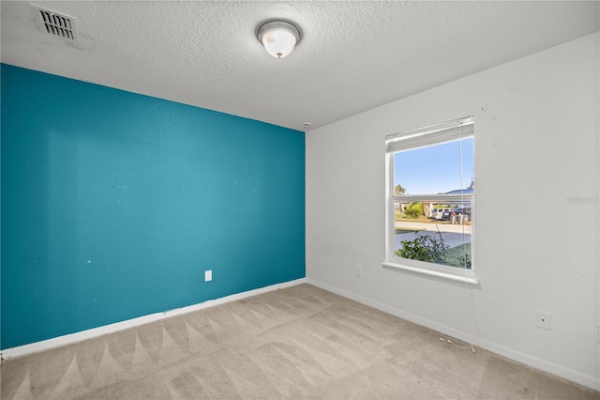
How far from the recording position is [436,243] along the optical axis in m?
2.86

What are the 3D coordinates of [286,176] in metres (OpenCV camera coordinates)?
(-0.21, -0.36, 4.10)

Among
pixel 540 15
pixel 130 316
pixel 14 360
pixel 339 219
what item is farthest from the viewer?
pixel 339 219

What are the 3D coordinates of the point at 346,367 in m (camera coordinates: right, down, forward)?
(0.37, 1.33, 2.10)

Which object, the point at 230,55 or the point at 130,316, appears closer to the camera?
the point at 230,55

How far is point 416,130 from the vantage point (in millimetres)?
2857

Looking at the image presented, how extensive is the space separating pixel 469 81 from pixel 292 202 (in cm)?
267

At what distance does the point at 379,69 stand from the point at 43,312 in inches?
145

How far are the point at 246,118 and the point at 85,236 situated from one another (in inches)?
89.0

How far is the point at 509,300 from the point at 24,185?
4.26m

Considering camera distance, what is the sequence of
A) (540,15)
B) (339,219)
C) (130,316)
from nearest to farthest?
(540,15), (130,316), (339,219)

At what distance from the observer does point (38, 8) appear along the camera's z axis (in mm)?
1606

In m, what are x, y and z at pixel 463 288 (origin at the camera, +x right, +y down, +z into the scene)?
(1.54, 0.83, 2.49)

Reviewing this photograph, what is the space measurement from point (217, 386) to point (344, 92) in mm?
2852

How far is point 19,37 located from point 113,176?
1.23 m

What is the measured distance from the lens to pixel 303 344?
2445 millimetres

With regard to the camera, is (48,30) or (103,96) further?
(103,96)

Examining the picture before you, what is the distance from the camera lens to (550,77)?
2023 millimetres

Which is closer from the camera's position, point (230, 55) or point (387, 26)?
point (387, 26)

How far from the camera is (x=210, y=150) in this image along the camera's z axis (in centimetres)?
334

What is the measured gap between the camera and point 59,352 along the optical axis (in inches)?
90.5

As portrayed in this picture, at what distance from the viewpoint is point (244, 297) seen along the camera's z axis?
3582mm

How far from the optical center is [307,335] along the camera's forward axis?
2600 mm
